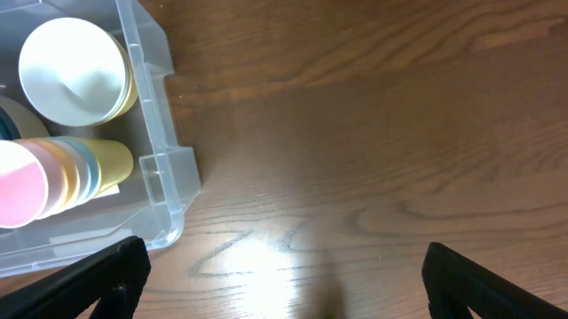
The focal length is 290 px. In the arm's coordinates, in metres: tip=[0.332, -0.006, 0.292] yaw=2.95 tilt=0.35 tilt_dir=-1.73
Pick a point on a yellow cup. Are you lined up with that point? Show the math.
Yellow cup: pixel (115, 160)
Going straight down, the gripper lands at: (285, 166)
Gap right in the image ≈ -0.206 m
Gap up in the image ≈ 0.011 m
Image right, in the arm's axes = (cos(yaw), sin(yaw)) = (cos(2.95), sin(2.95)) = (-0.982, 0.190)
Image up, in the arm's axes = (-sin(yaw), cos(yaw)) = (-0.190, -0.982)
Move = gap right × image right + gap up × image up = -0.206 × (-0.982, 0.190) + 0.011 × (-0.190, -0.982) = (0.200, -0.050) m
New position = tip + move = (0.332, -0.006) + (0.200, -0.050) = (0.532, -0.056) m
Distance to move = √(0.200² + (-0.050)²) = 0.206 m
Lined up (within 0.02 m)? 0.206 ≥ 0.02, so no
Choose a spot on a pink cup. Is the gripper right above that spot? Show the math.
Pink cup: pixel (24, 187)
Going straight down, the gripper lands at: (285, 166)
Gap right in the image ≈ -0.222 m
Gap up in the image ≈ -0.002 m
Image right, in the arm's axes = (cos(yaw), sin(yaw)) = (cos(2.95), sin(2.95)) = (-0.982, 0.190)
Image up, in the arm's axes = (-sin(yaw), cos(yaw)) = (-0.190, -0.982)
Move = gap right × image right + gap up × image up = -0.222 × (-0.982, 0.190) + (-0.002) × (-0.190, -0.982) = (0.218, -0.040) m
New position = tip + move = (0.332, -0.006) + (0.218, -0.040) = (0.550, -0.046) m
Distance to move = √(0.218² + (-0.040)²) = 0.222 m
Lined up (within 0.02 m)? 0.222 ≥ 0.02, so no
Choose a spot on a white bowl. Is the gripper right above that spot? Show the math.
White bowl: pixel (74, 71)
Going straight down, the gripper lands at: (285, 166)
Gap right in the image ≈ -0.256 m
Gap up in the image ≈ 0.119 m
Image right, in the arm's axes = (cos(yaw), sin(yaw)) = (cos(2.95), sin(2.95)) = (-0.982, 0.190)
Image up, in the arm's axes = (-sin(yaw), cos(yaw)) = (-0.190, -0.982)
Move = gap right × image right + gap up × image up = -0.256 × (-0.982, 0.190) + 0.119 × (-0.190, -0.982) = (0.229, -0.165) m
New position = tip + move = (0.332, -0.006) + (0.229, -0.165) = (0.561, -0.171) m
Distance to move = √(0.229² + (-0.165)²) = 0.282 m
Lined up (within 0.02 m)? 0.282 ≥ 0.02, so no
